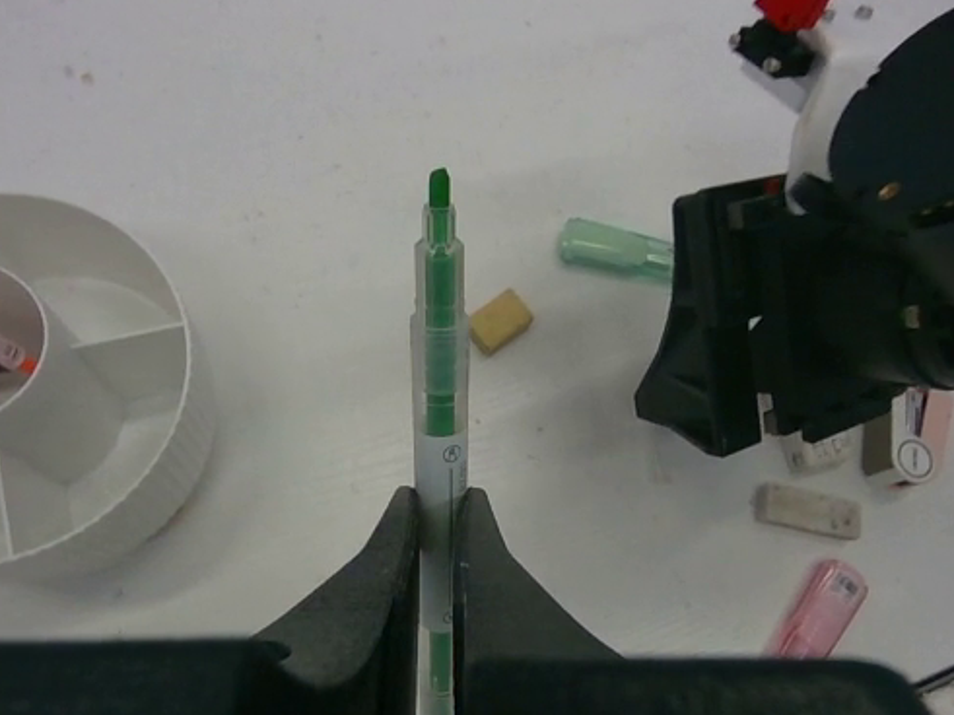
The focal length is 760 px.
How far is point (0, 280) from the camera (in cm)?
26.8
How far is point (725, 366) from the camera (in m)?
0.286
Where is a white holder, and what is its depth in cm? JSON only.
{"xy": [51, 484], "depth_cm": 31.0}
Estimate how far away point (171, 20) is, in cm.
44.3
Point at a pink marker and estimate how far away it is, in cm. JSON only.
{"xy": [811, 630], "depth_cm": 38.4}
